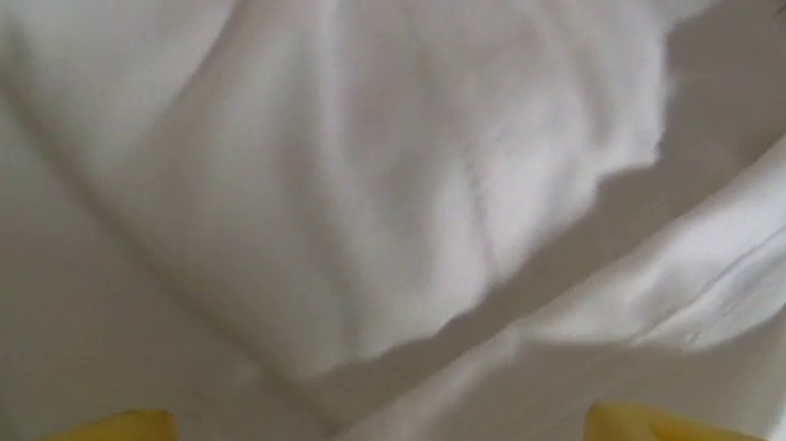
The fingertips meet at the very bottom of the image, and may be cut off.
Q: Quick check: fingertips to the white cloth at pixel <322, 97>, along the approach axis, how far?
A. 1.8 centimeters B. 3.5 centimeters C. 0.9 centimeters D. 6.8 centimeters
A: D
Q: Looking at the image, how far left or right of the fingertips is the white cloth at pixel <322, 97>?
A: left 1.1 centimeters
